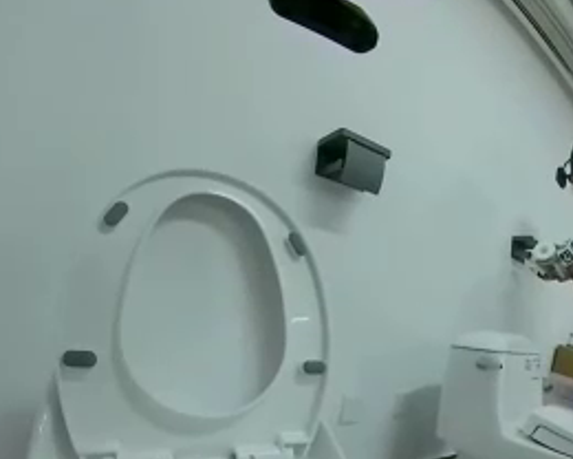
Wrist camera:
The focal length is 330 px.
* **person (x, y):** not in this picture
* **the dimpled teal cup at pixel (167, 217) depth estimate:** not in the image
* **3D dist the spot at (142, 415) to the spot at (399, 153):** 1017mm
